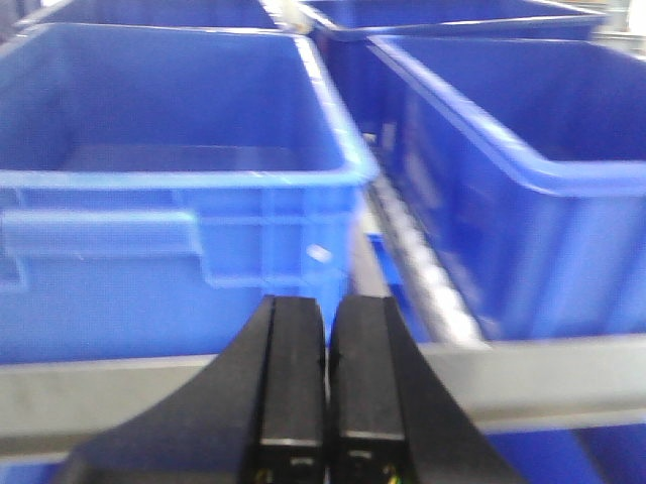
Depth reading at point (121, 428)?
0.067 meters
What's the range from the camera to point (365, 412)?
0.078 meters
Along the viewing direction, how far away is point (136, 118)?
0.674 meters
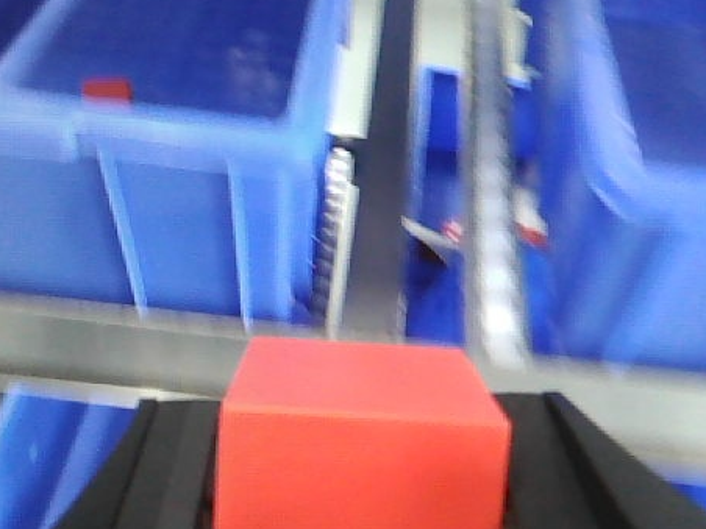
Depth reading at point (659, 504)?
0.082 meters
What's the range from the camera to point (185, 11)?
0.760 meters
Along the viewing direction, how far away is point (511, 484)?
0.095 meters
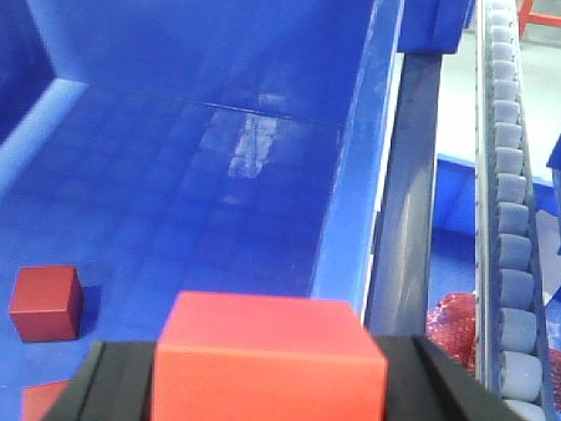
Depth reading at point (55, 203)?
0.482 meters
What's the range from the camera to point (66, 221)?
0.470 meters
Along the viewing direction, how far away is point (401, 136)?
0.548 meters
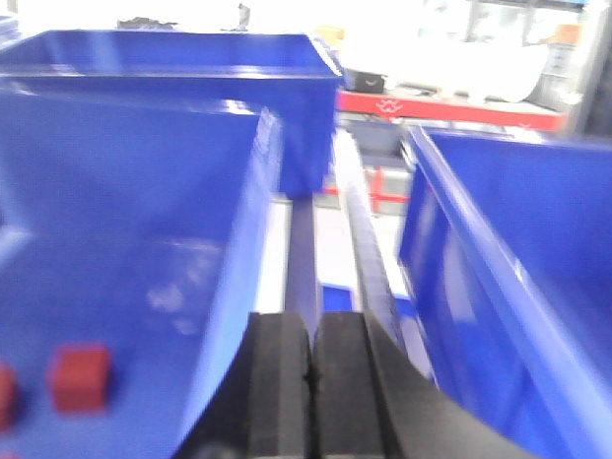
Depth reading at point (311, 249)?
0.556 meters
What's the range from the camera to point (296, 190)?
0.687 meters
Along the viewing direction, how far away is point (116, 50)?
0.865 meters
